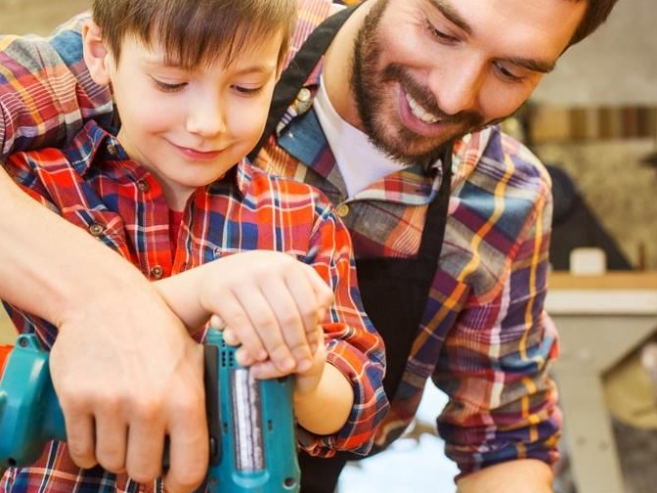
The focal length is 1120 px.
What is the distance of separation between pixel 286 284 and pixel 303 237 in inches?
10.8

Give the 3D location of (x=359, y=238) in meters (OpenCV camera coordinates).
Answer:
(0.04, -0.01, 1.44)

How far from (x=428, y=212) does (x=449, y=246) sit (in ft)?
0.19

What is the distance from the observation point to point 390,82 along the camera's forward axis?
4.57 ft

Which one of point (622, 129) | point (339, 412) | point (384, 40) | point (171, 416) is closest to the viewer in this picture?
point (171, 416)

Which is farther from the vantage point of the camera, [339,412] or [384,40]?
[384,40]

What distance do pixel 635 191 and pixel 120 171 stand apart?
5548 millimetres

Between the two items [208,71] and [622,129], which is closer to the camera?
[208,71]

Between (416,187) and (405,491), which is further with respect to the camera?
(405,491)

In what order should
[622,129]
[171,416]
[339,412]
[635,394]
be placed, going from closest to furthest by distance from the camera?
1. [171,416]
2. [339,412]
3. [635,394]
4. [622,129]

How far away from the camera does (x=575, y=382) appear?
4004 millimetres

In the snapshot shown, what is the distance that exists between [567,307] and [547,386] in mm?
2491

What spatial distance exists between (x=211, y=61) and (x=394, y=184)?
17.3 inches

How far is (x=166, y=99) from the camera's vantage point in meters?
1.09

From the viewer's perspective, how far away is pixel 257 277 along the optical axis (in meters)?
0.93

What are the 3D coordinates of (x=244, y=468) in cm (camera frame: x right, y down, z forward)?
(-7, 19, 93)

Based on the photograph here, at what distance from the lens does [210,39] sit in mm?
1052

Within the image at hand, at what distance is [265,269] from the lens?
928 mm

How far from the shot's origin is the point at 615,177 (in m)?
6.38

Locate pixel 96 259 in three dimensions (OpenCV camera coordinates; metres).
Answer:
(-0.20, 0.01, 0.97)

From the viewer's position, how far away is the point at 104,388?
0.90 m

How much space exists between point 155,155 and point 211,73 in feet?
0.35

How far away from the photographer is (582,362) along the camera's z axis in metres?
4.04
